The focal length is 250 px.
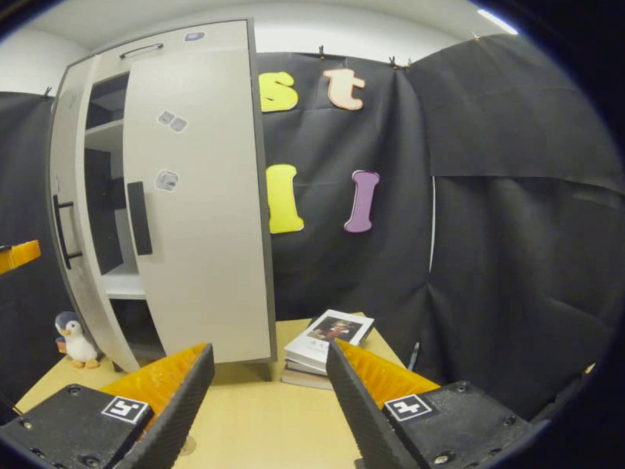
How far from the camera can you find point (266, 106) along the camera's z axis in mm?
905

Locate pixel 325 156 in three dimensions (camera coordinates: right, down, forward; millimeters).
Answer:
(66, -369, 993)

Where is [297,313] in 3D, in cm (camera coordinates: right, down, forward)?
(-6.2, 41.6, 110.4)

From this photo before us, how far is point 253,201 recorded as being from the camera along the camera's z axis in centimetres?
43.7

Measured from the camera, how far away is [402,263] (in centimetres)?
112.3

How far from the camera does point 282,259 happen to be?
104.0 centimetres

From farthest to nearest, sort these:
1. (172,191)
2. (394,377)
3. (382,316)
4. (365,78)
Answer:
1. (382,316)
2. (365,78)
3. (172,191)
4. (394,377)

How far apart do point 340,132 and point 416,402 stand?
1075 mm

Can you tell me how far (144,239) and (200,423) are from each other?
0.516m

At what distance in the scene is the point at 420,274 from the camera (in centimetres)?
113.7

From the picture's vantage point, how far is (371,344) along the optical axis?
2.443ft

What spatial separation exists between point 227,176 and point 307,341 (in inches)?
21.08

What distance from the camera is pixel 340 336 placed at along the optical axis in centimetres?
65.7

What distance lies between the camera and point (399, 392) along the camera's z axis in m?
0.083

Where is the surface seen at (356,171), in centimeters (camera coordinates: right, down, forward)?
(19.5, -30.0, 101.7)

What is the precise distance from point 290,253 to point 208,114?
2.479 ft

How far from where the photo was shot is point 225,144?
400mm

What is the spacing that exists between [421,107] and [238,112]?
0.972 metres

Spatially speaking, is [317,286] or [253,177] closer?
[253,177]

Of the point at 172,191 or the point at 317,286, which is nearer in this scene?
the point at 172,191

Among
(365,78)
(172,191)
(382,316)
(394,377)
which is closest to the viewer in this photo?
(394,377)

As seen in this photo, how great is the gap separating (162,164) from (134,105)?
17.5cm

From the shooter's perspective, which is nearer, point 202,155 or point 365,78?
point 202,155
